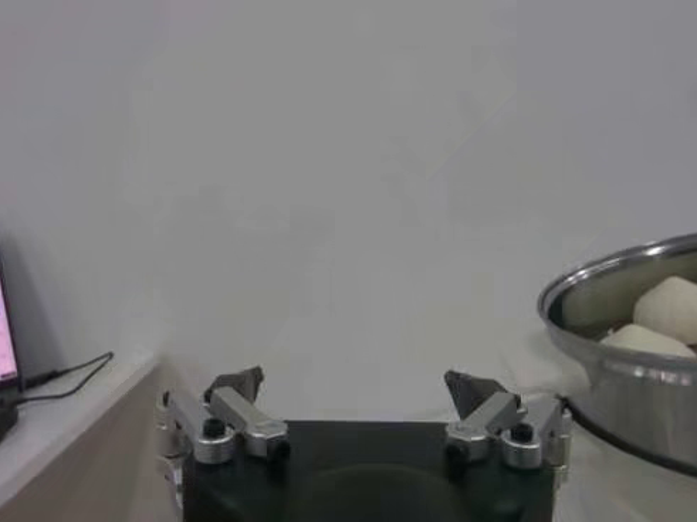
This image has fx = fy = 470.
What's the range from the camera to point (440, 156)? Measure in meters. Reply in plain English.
Maybe 0.634 m.
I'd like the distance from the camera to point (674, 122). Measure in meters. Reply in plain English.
Roughly 0.606 m from the viewpoint.
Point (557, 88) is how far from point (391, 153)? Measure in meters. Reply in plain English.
That's roughly 0.230 m.
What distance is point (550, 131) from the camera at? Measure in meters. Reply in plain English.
The camera is 0.622 m from point (550, 131).
